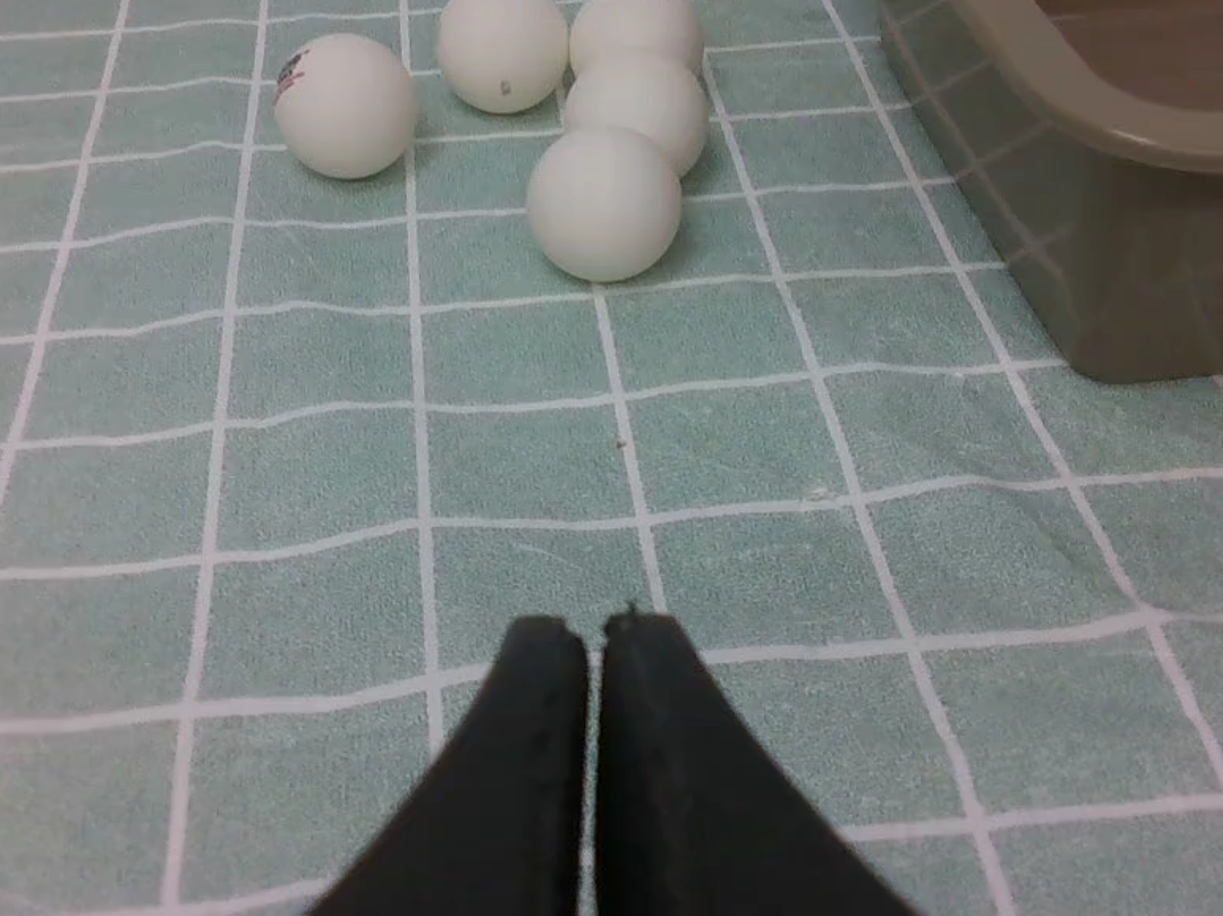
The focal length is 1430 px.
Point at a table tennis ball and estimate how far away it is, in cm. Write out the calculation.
Pixel: (502, 35)
Opposite edges: (437, 44), (567, 44)
Size in pixels = 567 − 437 = 130 px
Physical size ≈ 3.8 cm
Distance from the camera = focal length × physical size ÷ size in pixels = 1430 × 3.8 ÷ 130 = 41.8 cm
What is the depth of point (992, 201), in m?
0.363
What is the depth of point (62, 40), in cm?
46.5
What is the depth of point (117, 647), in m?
0.283
